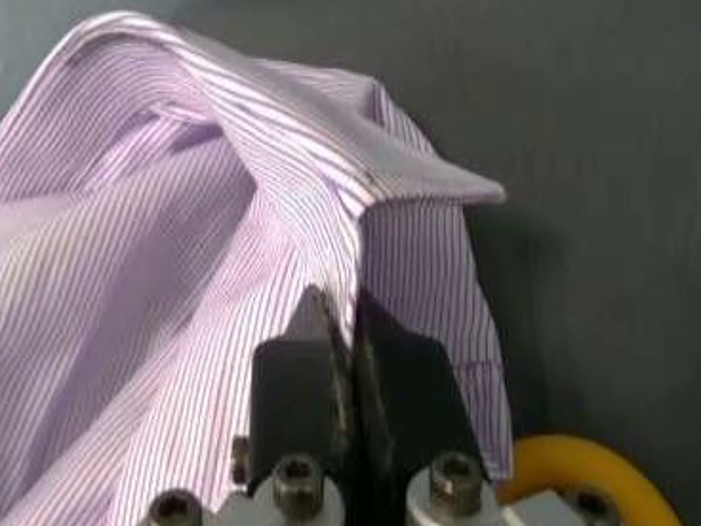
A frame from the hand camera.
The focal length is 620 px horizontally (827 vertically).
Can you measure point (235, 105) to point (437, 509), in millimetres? 97
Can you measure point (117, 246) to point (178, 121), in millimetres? 40
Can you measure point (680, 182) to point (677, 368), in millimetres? 47
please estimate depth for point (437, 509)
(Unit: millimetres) 91
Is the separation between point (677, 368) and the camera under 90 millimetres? No
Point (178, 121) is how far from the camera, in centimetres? 20.7
